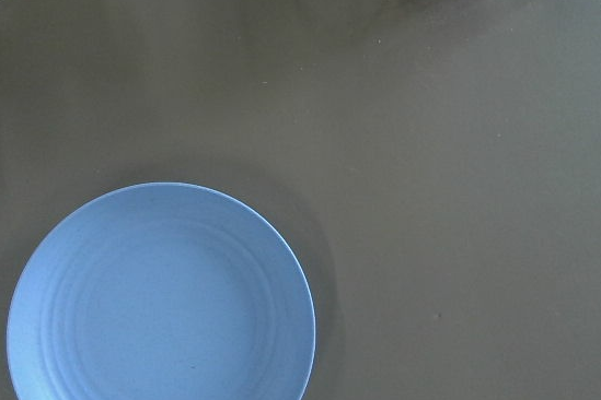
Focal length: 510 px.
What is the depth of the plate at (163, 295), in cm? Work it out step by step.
Actual size ≈ 21.7 cm
Edge pixels: (14, 293), (310, 293)
Apparent size = 310 - 14 = 296 px
Distance = focal length · actual size / apparent size = 510 · 21.7 / 296 = 37.4 cm
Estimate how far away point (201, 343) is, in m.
0.400
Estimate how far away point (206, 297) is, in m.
0.402
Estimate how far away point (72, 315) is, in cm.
39.3
